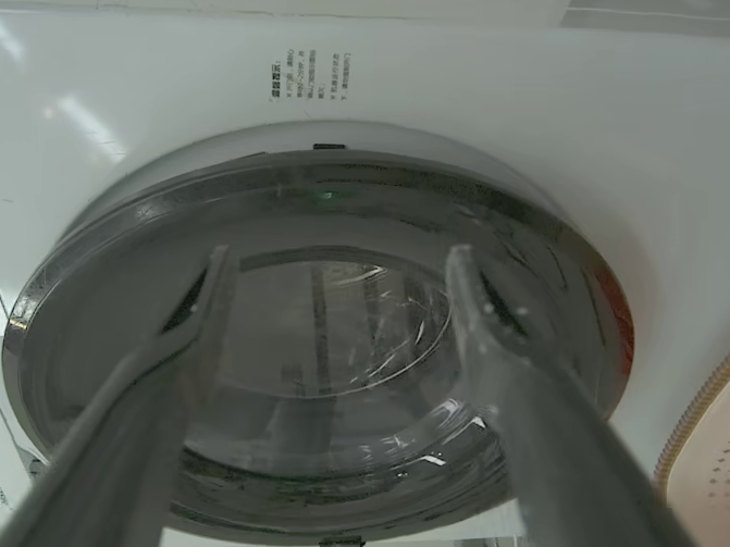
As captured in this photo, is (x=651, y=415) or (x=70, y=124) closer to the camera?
(x=70, y=124)

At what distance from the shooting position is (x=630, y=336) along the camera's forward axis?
0.431 m

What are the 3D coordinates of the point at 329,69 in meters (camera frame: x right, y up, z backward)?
(-0.022, 0.124, -0.315)

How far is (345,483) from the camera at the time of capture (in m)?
0.593

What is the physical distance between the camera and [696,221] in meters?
0.433

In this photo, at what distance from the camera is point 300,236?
33.9cm

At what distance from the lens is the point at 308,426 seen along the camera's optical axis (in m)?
0.597

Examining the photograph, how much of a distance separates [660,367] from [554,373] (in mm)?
531

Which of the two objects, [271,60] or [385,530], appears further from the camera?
[385,530]

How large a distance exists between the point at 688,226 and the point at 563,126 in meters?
0.154

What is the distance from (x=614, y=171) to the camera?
1.283 ft

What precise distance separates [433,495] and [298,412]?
167mm

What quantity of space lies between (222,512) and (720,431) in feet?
1.613

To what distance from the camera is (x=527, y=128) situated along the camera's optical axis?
359mm

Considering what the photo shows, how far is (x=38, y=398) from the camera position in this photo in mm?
406

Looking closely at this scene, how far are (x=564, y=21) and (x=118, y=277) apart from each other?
0.326m

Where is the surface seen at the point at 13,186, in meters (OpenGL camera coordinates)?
(-0.235, 0.058, -0.341)

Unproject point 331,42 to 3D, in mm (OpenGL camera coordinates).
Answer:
(-20, 136, -306)

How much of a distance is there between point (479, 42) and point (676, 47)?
0.131 meters

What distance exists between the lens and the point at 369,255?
359mm
